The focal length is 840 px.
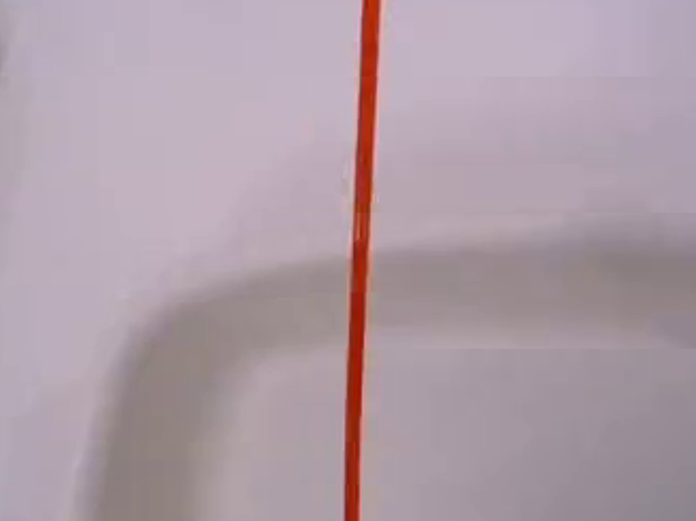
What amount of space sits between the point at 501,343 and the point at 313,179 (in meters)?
0.087

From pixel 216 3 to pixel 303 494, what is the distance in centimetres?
19.0

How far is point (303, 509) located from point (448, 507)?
42 mm

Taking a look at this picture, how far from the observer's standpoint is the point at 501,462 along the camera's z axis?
226mm

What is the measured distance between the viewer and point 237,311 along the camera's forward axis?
0.775 ft

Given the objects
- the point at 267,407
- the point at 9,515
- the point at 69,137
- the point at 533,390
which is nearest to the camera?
the point at 533,390

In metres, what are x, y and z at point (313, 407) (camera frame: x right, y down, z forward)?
(-0.010, 0.044, 0.249)

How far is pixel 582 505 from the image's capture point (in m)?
0.215

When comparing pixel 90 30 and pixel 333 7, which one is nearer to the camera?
pixel 333 7

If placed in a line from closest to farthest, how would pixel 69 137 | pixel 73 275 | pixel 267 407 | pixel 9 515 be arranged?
pixel 267 407, pixel 9 515, pixel 73 275, pixel 69 137

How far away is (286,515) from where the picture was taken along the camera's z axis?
0.240m

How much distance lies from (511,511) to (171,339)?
10.5cm

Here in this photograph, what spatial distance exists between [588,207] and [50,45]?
0.751 ft

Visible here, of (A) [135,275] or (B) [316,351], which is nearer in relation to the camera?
(B) [316,351]

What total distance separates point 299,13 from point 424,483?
0.176m

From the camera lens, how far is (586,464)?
0.219 metres

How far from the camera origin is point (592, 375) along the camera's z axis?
226mm

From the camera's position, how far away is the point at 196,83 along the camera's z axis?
31.3 cm

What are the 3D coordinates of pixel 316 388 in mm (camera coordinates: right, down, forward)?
(-10, 39, 250)

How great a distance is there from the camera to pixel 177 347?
9.31 inches

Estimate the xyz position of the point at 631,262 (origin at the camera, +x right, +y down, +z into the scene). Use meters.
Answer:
(0.070, 0.001, 0.206)

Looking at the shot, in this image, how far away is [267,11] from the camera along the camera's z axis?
1.031 ft

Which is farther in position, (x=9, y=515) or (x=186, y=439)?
(x=9, y=515)
